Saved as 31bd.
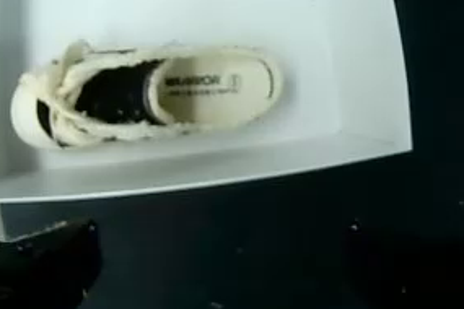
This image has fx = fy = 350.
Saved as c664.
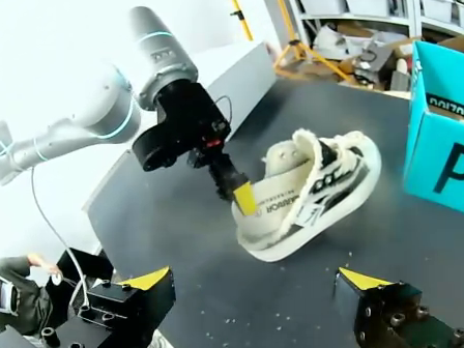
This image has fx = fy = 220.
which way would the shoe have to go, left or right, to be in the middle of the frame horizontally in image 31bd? right
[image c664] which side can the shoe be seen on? right
